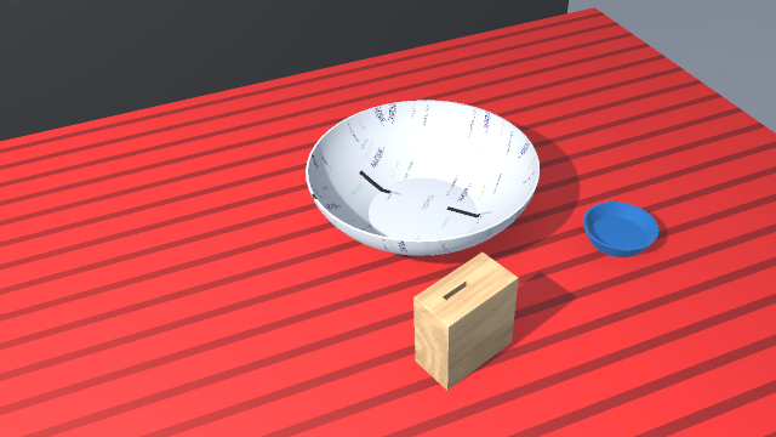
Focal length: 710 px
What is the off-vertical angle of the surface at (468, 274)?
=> approximately 90°
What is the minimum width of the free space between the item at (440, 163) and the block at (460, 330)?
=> approximately 3.0 cm
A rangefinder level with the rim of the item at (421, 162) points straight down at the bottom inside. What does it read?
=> approximately 5.3 cm
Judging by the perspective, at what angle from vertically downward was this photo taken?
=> approximately 49°
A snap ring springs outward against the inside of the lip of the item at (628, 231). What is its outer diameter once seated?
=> approximately 5.5 cm
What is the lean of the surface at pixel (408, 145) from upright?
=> approximately 48°
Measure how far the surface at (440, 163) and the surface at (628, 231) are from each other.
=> approximately 17.7 cm
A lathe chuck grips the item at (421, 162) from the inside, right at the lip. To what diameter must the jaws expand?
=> approximately 18.9 cm
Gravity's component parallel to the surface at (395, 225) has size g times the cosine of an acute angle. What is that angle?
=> approximately 90°
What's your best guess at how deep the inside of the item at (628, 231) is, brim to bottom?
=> approximately 1.1 cm
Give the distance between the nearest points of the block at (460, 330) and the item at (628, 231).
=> approximately 11.6 cm
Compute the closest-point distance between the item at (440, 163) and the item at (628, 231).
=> approximately 5.2 cm
